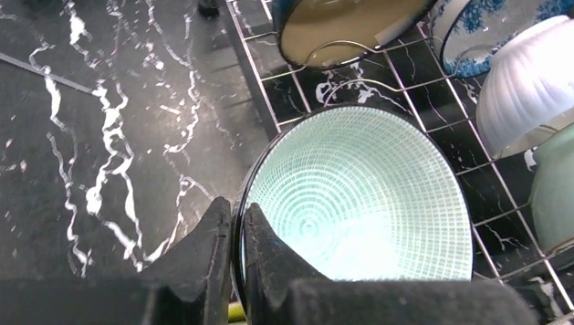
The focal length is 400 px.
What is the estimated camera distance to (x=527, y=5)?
0.359 meters

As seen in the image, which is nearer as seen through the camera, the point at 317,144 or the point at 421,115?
the point at 317,144

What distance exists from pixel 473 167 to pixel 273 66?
19.8 cm

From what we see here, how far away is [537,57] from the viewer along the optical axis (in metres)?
0.263

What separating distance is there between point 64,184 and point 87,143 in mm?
37

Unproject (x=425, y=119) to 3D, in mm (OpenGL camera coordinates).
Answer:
(125, 40, -374)

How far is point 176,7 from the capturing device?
363 mm

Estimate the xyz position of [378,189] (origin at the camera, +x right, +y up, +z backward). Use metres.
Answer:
(0.041, -0.012, -0.186)

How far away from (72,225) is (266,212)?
195 millimetres

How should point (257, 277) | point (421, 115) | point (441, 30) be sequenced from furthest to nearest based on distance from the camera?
point (421, 115)
point (441, 30)
point (257, 277)

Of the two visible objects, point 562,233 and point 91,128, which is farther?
point 91,128

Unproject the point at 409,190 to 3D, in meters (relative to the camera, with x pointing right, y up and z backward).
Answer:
(0.055, -0.013, -0.185)

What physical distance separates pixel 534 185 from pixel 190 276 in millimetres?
283

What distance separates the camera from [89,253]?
0.913 ft

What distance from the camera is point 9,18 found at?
32.6 cm

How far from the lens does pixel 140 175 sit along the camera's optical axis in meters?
0.305

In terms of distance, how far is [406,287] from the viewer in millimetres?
35

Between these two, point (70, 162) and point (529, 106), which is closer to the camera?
point (529, 106)

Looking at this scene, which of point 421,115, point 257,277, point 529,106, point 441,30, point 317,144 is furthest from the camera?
point 421,115

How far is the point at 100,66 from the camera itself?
0.329 metres

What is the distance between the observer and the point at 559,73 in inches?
10.03

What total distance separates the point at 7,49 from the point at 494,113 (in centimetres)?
39.3

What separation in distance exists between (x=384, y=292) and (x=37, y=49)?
382mm
